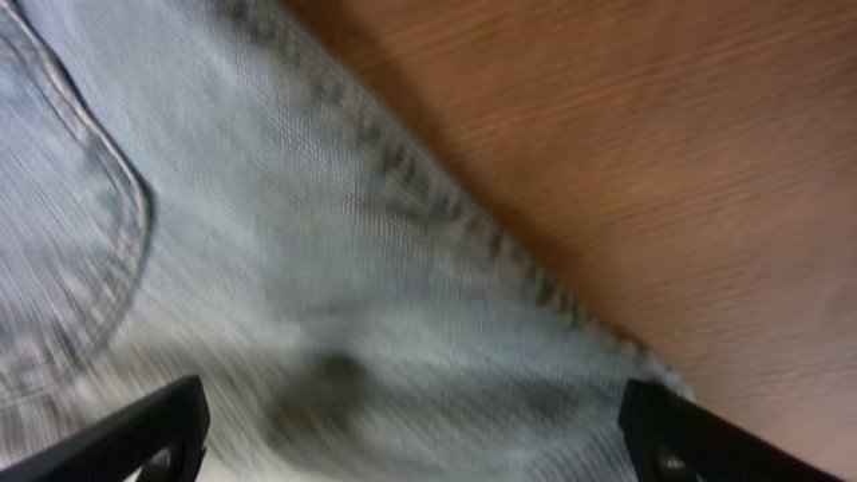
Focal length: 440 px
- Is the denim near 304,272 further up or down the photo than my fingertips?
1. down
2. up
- 2
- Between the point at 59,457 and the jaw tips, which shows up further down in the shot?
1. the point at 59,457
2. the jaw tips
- 1
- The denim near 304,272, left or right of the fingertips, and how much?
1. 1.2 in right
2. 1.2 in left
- 2
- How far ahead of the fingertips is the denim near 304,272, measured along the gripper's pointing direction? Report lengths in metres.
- 0.025 m.
